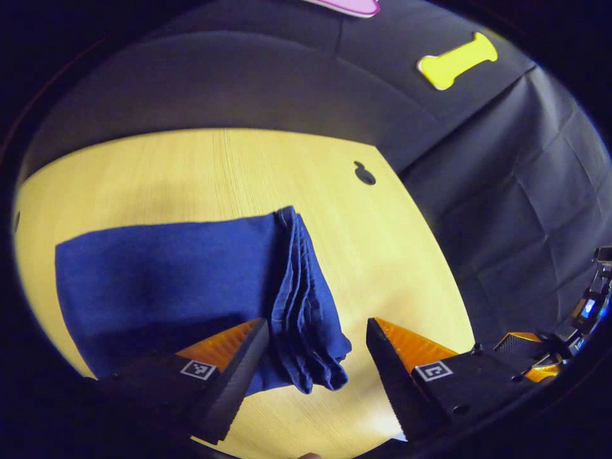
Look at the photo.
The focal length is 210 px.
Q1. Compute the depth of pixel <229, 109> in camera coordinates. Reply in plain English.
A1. Pixel <229, 109> appears at a camera distance of 22.4cm.

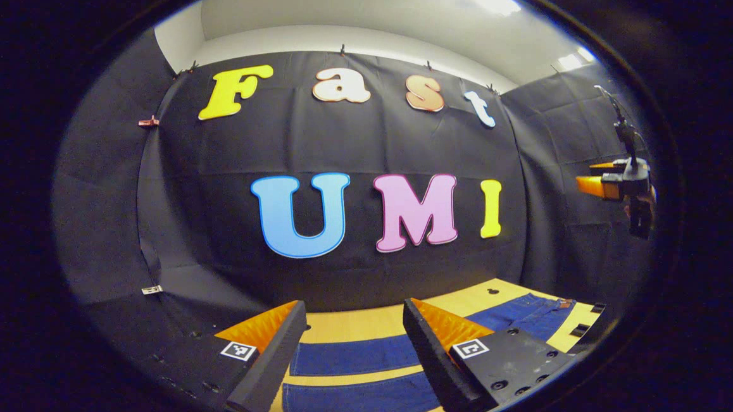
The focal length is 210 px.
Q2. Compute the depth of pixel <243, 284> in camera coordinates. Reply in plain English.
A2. Pixel <243, 284> appears at a camera distance of 63.0cm.

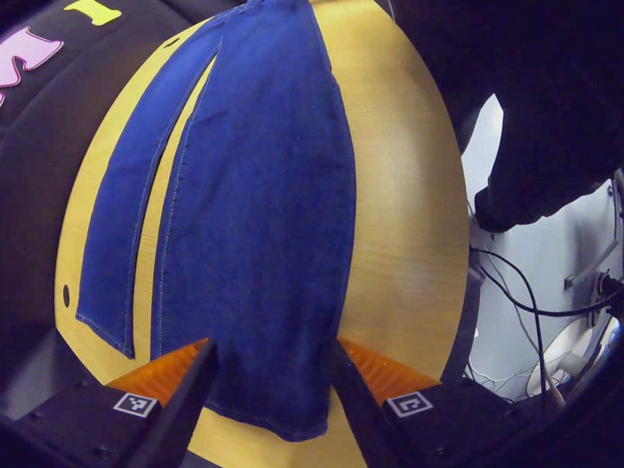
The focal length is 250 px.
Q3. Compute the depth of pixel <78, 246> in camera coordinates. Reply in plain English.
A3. Pixel <78, 246> appears at a camera distance of 31.3cm.

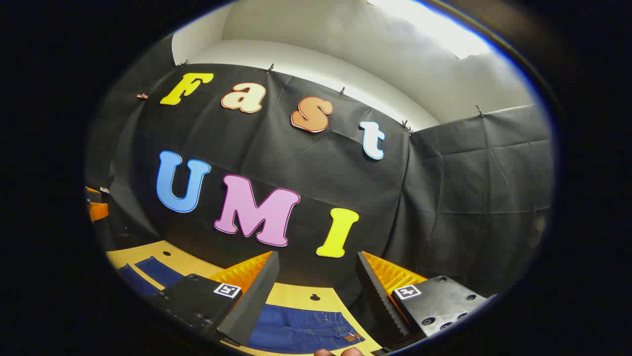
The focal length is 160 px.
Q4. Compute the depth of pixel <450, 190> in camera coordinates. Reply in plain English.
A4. Pixel <450, 190> appears at a camera distance of 61.3cm.

